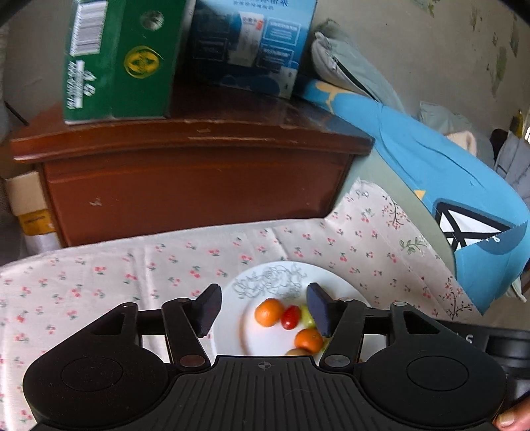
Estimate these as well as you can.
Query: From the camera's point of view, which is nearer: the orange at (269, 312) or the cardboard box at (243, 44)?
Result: The orange
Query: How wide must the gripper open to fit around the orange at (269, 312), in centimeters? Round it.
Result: 3 centimeters
